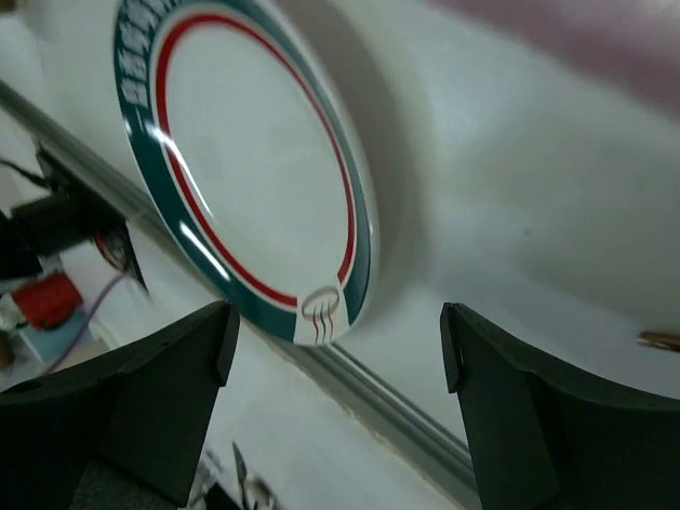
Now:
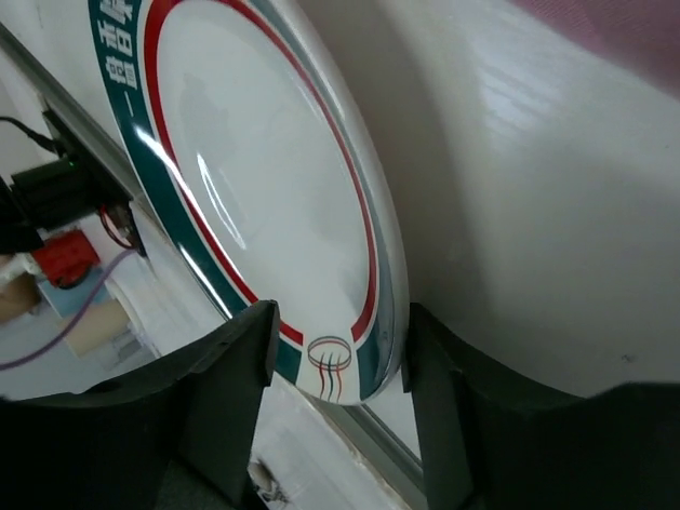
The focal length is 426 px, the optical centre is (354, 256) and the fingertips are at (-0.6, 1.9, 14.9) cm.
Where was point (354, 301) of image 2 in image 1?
[338, 252]
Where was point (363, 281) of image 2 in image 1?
[344, 232]
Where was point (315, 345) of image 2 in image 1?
[307, 302]
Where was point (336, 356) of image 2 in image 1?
[326, 303]
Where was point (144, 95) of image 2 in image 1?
[153, 114]
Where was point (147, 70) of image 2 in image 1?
[157, 92]
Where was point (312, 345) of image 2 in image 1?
[305, 303]
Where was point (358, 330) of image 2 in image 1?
[342, 272]
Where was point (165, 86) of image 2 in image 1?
[172, 105]
